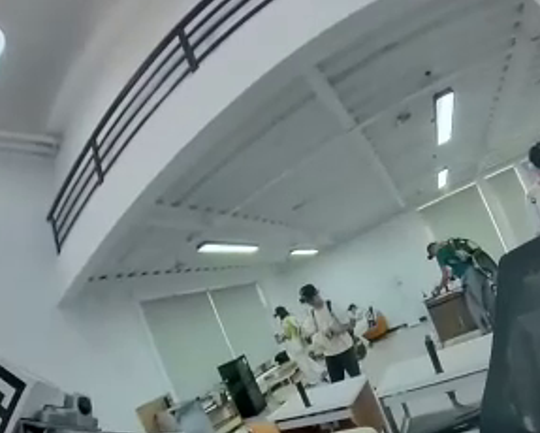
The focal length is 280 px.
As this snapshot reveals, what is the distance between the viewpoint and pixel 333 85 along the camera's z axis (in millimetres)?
2420

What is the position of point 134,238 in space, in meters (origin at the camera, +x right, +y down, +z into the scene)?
(-1.657, 0.202, 3.444)

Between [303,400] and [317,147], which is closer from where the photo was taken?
[303,400]

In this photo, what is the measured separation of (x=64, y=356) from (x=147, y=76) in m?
3.379

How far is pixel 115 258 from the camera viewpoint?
12.122 ft

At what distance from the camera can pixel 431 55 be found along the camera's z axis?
90.13 inches

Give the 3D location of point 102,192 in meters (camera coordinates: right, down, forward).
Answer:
(-1.640, -0.299, 2.762)

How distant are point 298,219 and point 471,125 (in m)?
3.078

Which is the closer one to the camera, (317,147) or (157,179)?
(157,179)

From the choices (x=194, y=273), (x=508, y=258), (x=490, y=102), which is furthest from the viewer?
(x=194, y=273)

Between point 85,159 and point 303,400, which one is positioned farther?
point 85,159

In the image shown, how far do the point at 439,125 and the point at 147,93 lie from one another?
2865 mm

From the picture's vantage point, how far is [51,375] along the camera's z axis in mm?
2801

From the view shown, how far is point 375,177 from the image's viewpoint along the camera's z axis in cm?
437.7

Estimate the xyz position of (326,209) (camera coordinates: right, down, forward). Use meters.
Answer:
(0.953, -0.132, 4.912)

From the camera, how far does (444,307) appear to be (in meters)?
3.294

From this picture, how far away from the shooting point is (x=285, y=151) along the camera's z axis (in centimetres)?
308.1

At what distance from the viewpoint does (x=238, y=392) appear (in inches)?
170.30

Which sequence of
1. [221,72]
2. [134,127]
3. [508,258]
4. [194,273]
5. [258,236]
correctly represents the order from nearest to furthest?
[508,258] < [221,72] < [134,127] < [258,236] < [194,273]

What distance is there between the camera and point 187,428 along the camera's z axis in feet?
10.099

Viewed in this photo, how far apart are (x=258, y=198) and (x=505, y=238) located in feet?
15.697

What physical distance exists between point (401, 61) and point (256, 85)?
1.381m

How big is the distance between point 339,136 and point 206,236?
2350mm
